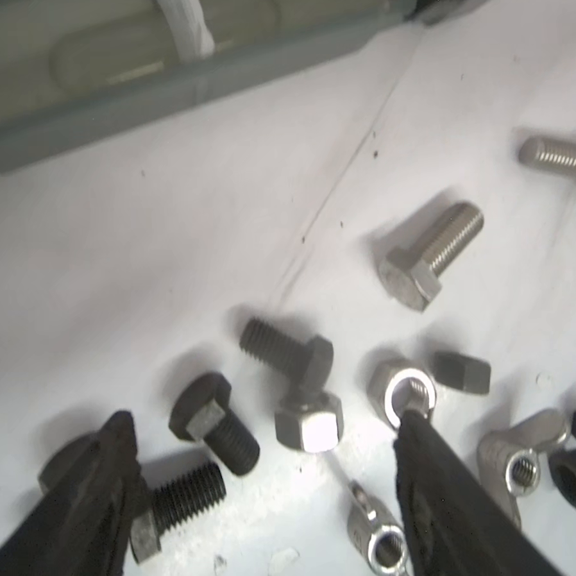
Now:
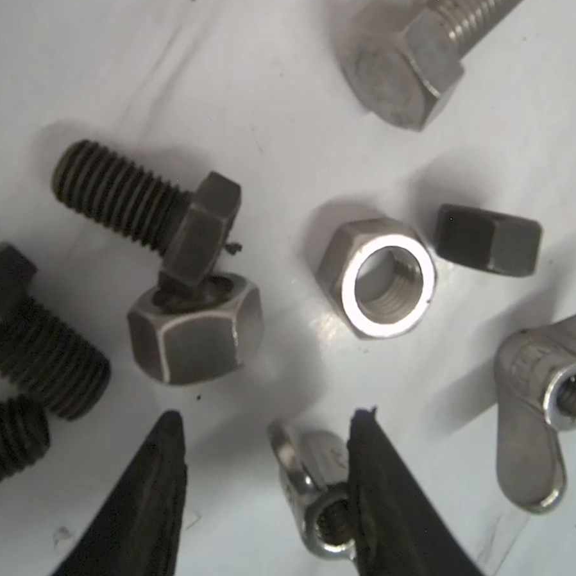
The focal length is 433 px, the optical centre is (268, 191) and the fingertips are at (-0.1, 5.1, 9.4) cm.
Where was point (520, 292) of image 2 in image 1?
[488, 406]
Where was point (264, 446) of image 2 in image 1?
[343, 502]
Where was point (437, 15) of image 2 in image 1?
[424, 261]
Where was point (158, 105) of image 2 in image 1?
[284, 296]
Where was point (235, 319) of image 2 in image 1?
[335, 416]
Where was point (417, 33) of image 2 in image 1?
[417, 271]
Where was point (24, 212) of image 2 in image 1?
[216, 353]
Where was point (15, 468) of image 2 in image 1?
[210, 505]
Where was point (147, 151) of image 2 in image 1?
[278, 321]
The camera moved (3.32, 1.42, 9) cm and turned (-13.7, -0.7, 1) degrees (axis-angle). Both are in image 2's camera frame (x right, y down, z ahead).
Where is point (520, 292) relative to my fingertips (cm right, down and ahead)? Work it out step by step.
Match in image 1: (488, 406)
Lens distortion: small
Without the rotation = (488, 406) rotated by (13.7, 0.7, -1) degrees = (479, 286)
Disparity in x = 479 - 520 = -41 px
Pixels from centre = 479 - 268 = 211 px
Depth = (focal length * move right - pixels from centre * move ahead) / disparity = (433 * 3.32 - 211 * 9) / (-41) = (1437.56 - 1899) / (-41) = -461.44 / (-41) = 11.3 cm
Right of the camera = (x - centre x) * depth / focal length = (520 - 268) * 11.3 / 433 = 6.6 cm
Down from the camera = (y - centre y) * depth / focal length = (292 - 191) * 11.3 / 433 = 2.6 cm
Offset = (right, down, depth) - fingertips = (6.6, 2.6, 11.3) - (-0.1, 5.1, 9.4) = (6.7, -2.5, 1.9) cm
Would closing now pinch that exact spot? no
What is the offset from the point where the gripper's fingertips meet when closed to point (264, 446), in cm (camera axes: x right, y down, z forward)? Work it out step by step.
Match in image 1: (343, 502)
Lens distortion: small, but non-square pixels can throw off triangulation
Depth by eye ~ 10.8 cm
Right of the camera ~ -0.1 cm
Down from the camera ~ 6.0 cm
Offset = (right, down, depth) - fingertips = (-0.1, 6.0, 10.8) - (-0.1, 5.1, 9.4) = (0.0, 0.9, 1.4) cm
Would closing now pinch that exact spot? maybe
